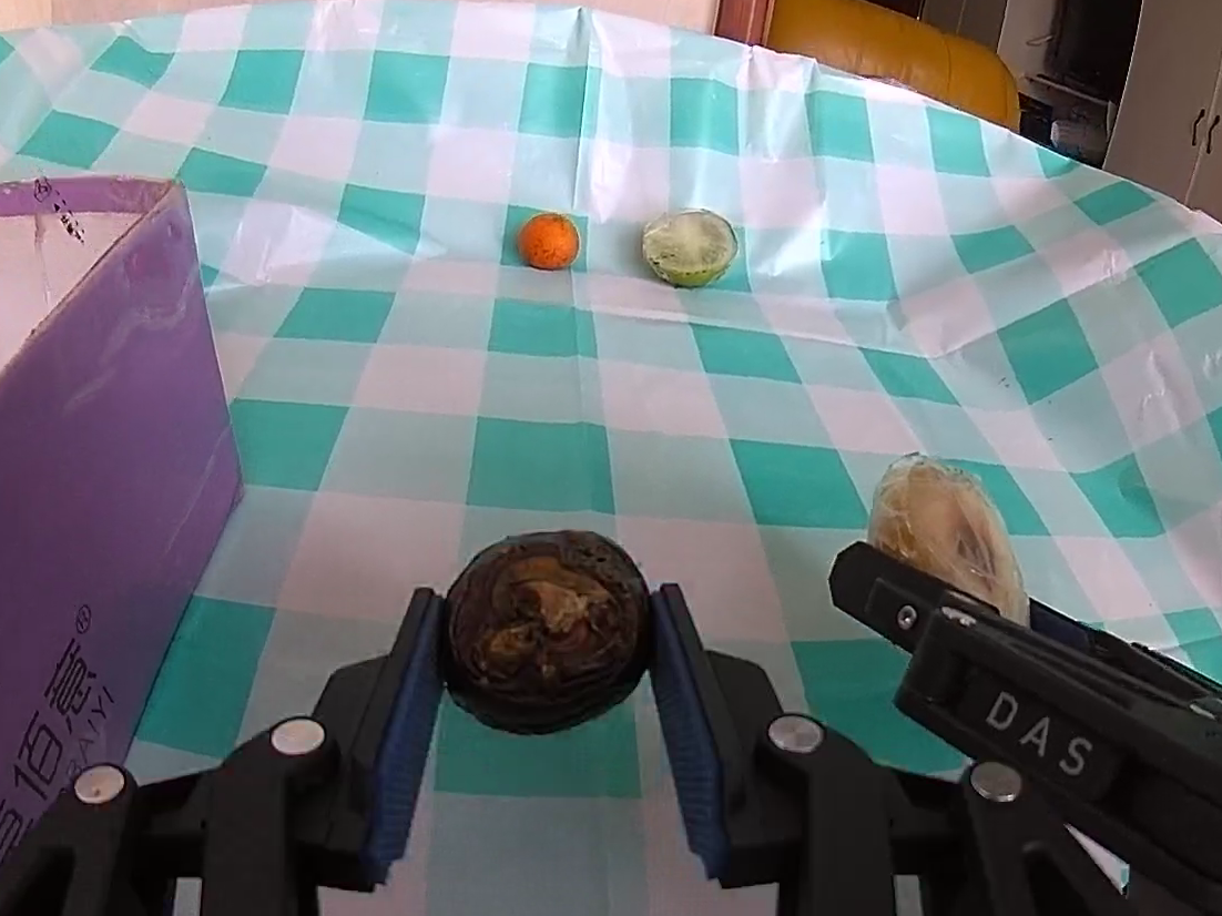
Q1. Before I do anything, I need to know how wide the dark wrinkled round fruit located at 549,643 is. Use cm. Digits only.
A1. 3.5

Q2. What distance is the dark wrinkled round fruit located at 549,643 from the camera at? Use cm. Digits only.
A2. 10.4

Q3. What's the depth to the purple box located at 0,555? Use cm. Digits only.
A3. 9.6

